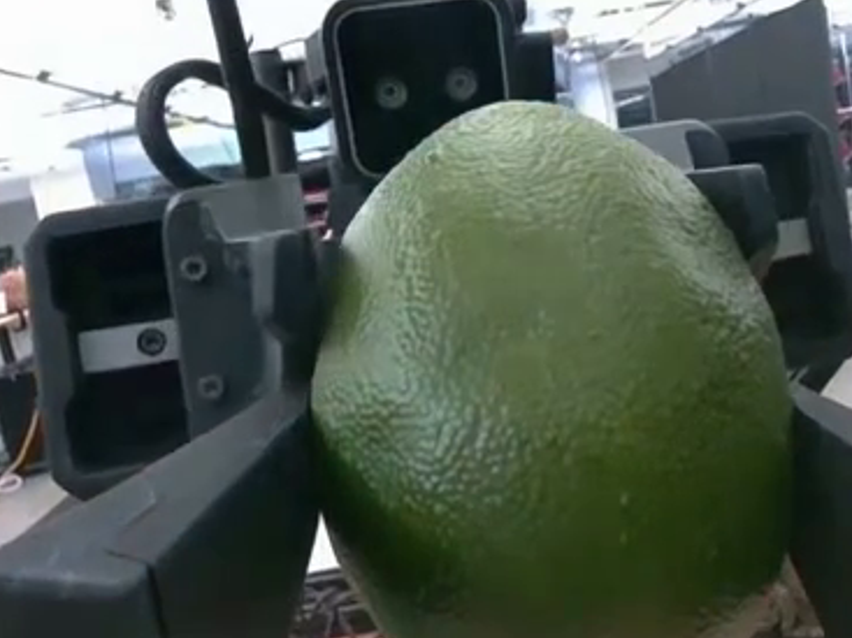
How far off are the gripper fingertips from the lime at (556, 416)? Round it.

around 3cm

